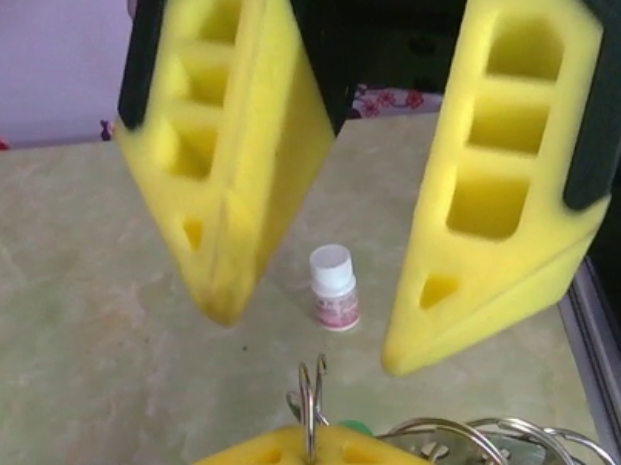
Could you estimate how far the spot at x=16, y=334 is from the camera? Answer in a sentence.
Seen from the camera, the spot at x=16, y=334 lies at a depth of 0.436 m.

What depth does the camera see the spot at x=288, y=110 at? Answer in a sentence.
From the viewpoint of this photo, the spot at x=288, y=110 is 0.121 m away.

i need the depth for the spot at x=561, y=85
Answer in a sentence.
From the viewpoint of this photo, the spot at x=561, y=85 is 0.087 m away.

